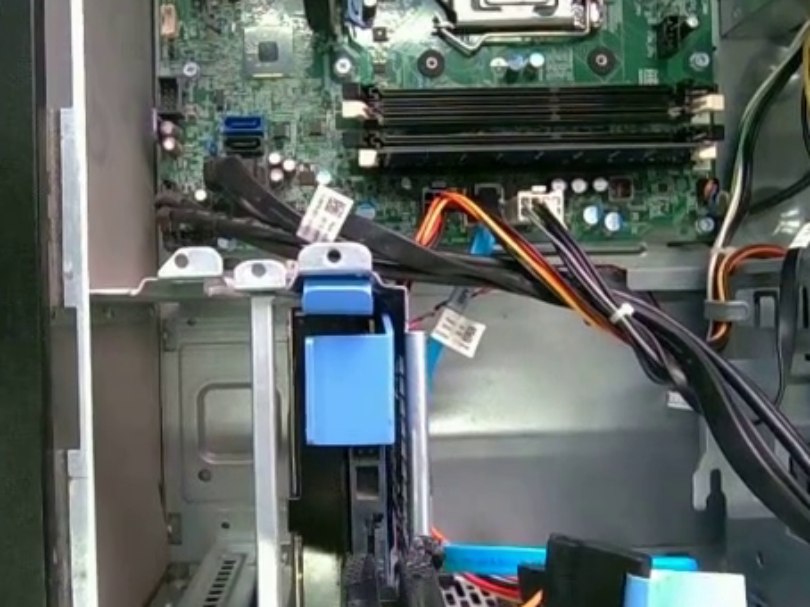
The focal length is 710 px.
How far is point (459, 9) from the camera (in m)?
0.305
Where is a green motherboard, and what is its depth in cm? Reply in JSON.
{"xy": [241, 50], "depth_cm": 30.8}
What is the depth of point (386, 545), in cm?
17.4
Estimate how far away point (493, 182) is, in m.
0.303
